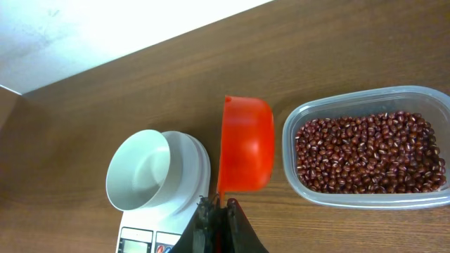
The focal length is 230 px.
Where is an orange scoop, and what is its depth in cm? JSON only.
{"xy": [247, 150], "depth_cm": 9.6}
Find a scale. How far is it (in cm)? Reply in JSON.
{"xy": [153, 225], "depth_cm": 34.8}
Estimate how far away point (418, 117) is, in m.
0.238
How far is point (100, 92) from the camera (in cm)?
63.5
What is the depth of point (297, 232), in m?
0.280
